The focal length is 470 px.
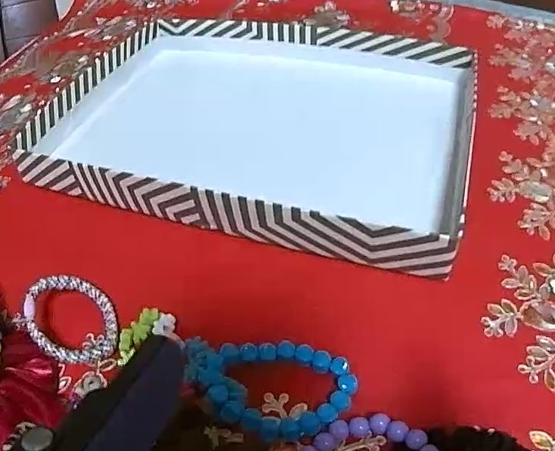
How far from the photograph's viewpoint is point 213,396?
7.64 inches

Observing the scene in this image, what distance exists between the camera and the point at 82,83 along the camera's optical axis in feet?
1.252

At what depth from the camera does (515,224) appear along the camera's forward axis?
0.865ft

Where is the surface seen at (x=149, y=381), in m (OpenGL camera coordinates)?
(-0.030, -0.035, -0.098)

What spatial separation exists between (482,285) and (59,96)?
14.08 inches

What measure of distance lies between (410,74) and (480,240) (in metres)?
0.195

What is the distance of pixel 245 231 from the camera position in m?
0.269

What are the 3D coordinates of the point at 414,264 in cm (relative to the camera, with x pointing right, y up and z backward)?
(7.2, -2.1, -23.8)

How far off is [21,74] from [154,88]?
0.787 ft

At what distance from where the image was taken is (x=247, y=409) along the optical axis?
19.7 cm

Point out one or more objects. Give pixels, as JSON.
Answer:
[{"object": "blue bead bracelet", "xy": [274, 391]}]

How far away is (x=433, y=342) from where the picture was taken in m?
0.218

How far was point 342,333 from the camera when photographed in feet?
0.753

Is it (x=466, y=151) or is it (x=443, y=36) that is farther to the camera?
(x=443, y=36)

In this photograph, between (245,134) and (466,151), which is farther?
(245,134)

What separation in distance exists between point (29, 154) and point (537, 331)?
352 millimetres

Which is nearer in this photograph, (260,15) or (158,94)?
(158,94)

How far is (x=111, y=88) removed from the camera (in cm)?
41.2
